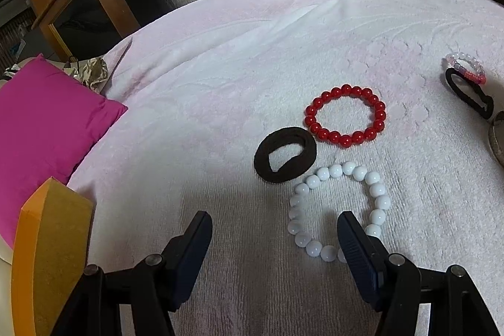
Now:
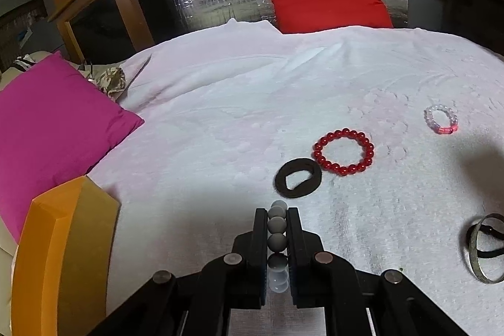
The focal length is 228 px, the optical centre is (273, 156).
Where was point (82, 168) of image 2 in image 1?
[66, 168]
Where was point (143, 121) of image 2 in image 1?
[126, 109]
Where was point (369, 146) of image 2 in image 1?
[378, 105]
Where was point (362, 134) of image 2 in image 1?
[368, 90]
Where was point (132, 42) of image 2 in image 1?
[118, 32]
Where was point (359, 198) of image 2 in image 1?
[369, 180]
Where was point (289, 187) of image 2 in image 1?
[273, 168]
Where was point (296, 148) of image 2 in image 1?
[282, 116]
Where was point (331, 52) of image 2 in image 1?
[325, 7]
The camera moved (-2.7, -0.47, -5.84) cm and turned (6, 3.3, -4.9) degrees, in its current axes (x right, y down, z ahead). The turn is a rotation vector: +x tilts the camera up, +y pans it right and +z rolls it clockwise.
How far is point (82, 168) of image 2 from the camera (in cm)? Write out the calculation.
Same point in image 1: (66, 168)
Lens distortion: too large to triangulate
Depth ≈ 30.8 cm
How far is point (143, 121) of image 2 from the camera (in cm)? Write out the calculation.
Same point in image 1: (126, 109)
Lens distortion: too large to triangulate
Depth ≈ 41.6 cm
